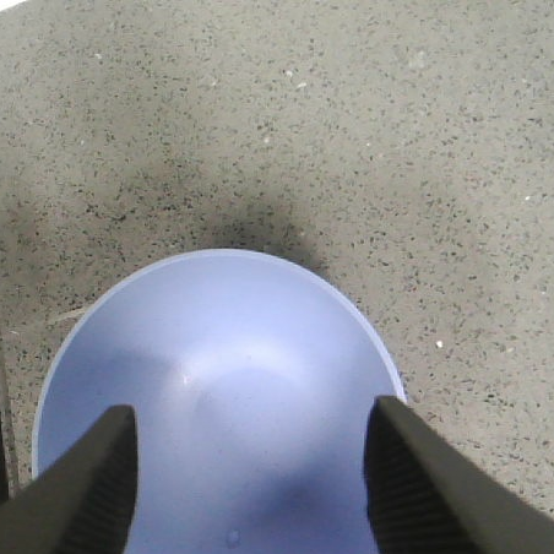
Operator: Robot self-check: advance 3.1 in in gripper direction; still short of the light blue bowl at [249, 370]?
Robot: Yes.
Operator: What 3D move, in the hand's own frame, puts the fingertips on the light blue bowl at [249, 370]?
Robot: Left: 0.1 in, down: 3.0 in, forward: 6.6 in.
